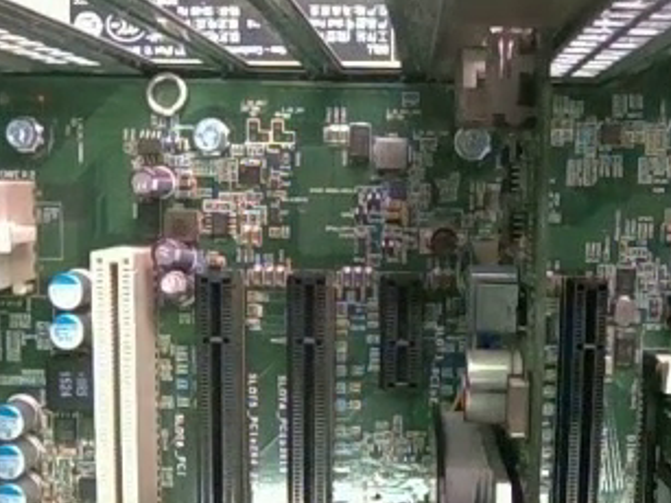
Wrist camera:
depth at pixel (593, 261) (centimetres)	19.1
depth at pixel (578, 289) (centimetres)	18.5
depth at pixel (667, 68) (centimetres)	18.6
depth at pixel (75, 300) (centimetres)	19.7
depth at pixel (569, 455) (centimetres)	19.0
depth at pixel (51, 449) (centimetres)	20.6
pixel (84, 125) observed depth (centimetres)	20.1
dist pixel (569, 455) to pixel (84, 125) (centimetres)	13.2
